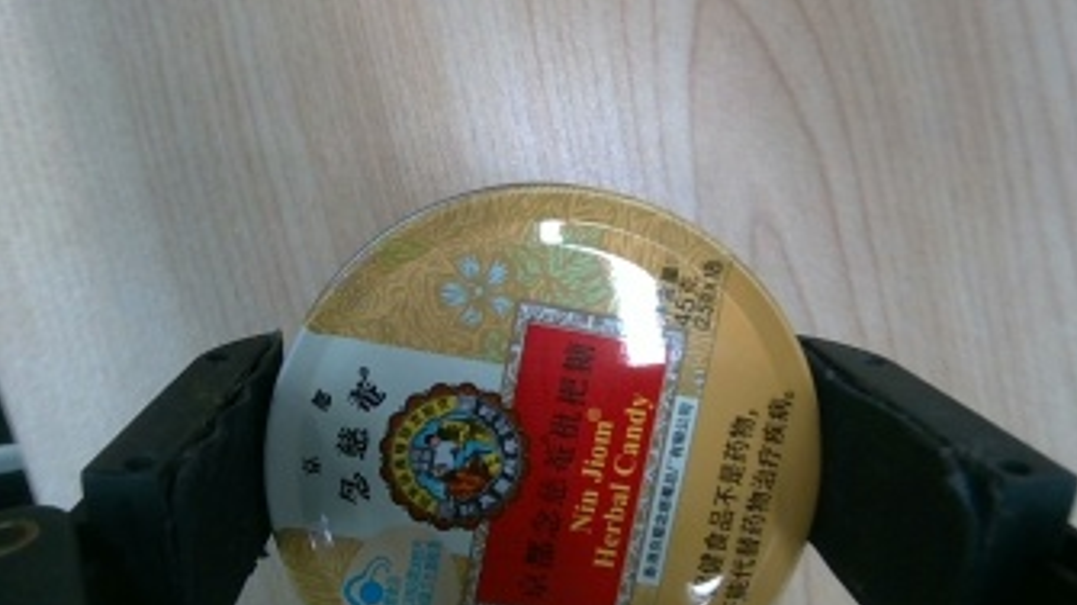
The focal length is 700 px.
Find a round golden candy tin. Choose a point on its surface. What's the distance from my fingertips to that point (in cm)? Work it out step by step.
Where the fingertips would meet: at (526, 371), depth ~ 11.2 cm
Round golden candy tin: at (544, 410), depth ~ 8.1 cm
Ahead = object depth - fingertip depth = 8.1 - 11.2 = -3.1 cm
Right of the fingertips ~ 0.0 cm
Down from the fingertips ~ 0.3 cm
Distance = sqrt(ahead**2 + right**2 + down**2) = sqrt((-3.1)**2 + 0.0**2 + 0.3**2) = 3.1 cm
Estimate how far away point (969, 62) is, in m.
0.12
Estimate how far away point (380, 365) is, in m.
0.08
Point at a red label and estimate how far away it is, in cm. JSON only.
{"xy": [554, 551], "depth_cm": 8.3}
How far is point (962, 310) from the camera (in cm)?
12.2
